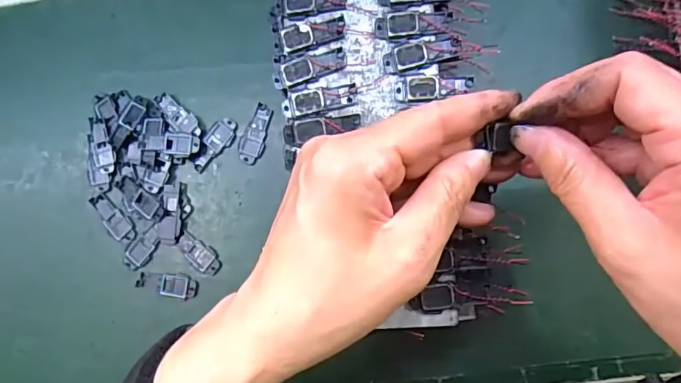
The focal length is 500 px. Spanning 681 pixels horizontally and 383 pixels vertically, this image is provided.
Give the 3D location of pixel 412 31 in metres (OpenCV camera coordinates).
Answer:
(0.037, -0.084, 0.264)

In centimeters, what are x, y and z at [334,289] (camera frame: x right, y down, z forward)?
(-0.2, 3.5, 18.2)

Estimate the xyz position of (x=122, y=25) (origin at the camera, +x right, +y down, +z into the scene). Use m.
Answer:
(-0.151, -0.115, 0.351)

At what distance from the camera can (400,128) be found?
18.6cm

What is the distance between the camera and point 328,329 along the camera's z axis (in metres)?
0.185

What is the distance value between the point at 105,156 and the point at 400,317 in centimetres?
22.2

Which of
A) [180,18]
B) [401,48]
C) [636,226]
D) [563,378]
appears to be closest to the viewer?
[636,226]

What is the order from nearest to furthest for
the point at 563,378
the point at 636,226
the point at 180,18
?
1. the point at 636,226
2. the point at 563,378
3. the point at 180,18

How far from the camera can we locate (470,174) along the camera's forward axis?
20.7cm

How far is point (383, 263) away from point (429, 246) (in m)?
0.019

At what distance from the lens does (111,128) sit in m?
0.338

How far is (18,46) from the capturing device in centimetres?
35.3

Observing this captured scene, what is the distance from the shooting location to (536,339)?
30.5cm

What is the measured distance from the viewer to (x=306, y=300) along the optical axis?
184 millimetres

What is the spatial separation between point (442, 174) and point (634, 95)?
0.236 feet

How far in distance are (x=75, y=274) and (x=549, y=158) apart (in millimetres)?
301

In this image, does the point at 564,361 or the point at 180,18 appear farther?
the point at 180,18

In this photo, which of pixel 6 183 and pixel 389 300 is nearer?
pixel 389 300

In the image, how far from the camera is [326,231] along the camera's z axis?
181mm

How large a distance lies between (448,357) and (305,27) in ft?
0.696

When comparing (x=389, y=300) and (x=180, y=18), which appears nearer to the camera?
(x=389, y=300)

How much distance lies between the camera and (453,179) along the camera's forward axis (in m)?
0.204

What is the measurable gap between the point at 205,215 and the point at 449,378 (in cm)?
18.5
